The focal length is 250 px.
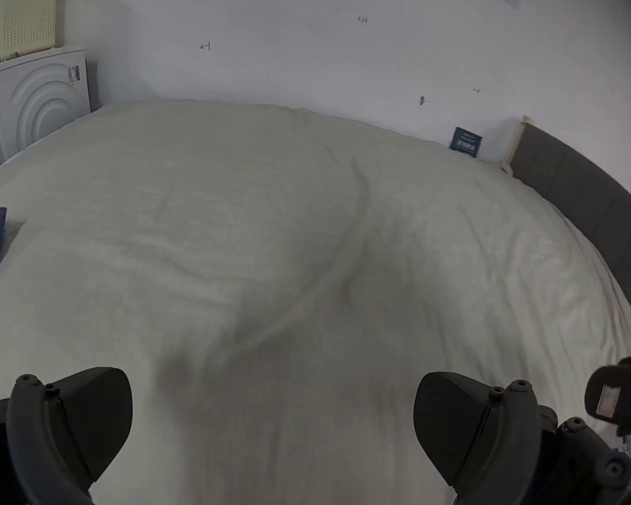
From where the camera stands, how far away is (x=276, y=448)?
14.5 centimetres

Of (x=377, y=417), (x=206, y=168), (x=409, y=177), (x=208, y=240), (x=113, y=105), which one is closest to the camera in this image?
(x=377, y=417)

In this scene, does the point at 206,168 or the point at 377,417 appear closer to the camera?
the point at 377,417

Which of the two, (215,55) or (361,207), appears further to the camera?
(215,55)

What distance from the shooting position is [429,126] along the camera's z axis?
104.3 centimetres

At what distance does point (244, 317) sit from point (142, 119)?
73.2cm

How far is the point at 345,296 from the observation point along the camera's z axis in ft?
0.855

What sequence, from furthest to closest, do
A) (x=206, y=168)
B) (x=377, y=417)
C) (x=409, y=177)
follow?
(x=409, y=177) > (x=206, y=168) > (x=377, y=417)

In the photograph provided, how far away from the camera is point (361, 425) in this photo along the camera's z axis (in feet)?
0.560

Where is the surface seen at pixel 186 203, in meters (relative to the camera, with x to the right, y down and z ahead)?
(-0.175, -0.068, 0.312)

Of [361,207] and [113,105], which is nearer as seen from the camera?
[361,207]

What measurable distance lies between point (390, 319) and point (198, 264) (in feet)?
0.680

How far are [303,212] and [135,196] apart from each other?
250 mm

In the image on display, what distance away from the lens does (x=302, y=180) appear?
1.381ft

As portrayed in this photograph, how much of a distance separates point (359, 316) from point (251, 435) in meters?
0.147

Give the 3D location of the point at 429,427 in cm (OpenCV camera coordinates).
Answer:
(4.3, 6.1, 7.1)

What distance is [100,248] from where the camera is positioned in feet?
0.722

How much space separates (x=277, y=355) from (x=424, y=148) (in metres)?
0.912

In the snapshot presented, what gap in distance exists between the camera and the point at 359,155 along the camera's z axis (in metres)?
0.588

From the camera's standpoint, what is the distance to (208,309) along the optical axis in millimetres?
212

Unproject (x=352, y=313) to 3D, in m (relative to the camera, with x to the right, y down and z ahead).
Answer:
(0.037, 0.060, 0.248)

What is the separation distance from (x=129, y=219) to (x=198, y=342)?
20.3 cm

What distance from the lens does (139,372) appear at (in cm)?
15.2
